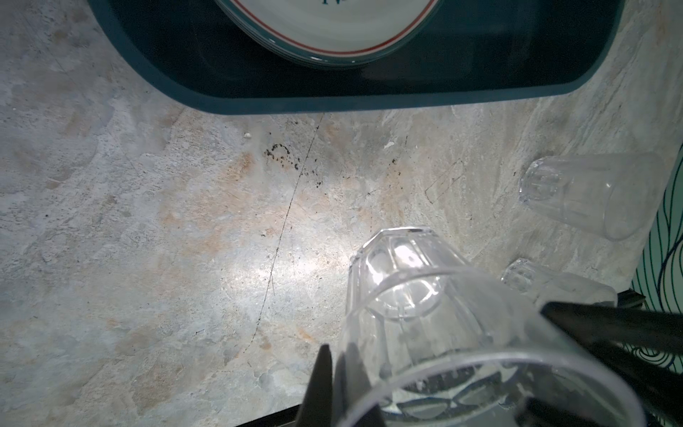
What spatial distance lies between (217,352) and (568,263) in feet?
1.707

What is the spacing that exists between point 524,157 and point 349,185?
0.759 feet

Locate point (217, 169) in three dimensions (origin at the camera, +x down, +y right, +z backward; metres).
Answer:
(-0.039, -0.099, -0.200)

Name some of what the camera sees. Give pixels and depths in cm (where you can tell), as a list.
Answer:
- clear glass (406, 296)
- plastic bin (258, 104): 13.1 cm

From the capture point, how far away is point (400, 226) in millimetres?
270

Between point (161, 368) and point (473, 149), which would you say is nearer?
point (161, 368)

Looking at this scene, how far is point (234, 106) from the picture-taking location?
12.8 centimetres

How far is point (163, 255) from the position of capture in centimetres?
20.6

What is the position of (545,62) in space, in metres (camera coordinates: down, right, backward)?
(-0.140, 0.200, -0.228)

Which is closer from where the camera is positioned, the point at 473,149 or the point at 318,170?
the point at 318,170

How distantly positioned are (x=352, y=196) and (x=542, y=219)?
0.959ft

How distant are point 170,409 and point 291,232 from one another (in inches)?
8.48

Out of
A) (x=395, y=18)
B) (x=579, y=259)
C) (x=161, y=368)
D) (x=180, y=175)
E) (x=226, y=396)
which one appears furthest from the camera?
(x=579, y=259)

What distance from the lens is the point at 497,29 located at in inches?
9.21

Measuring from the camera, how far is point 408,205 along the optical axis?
0.266m

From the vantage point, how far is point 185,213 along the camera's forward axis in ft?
0.665

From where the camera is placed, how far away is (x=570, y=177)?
253 millimetres

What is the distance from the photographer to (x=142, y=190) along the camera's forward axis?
0.189 meters
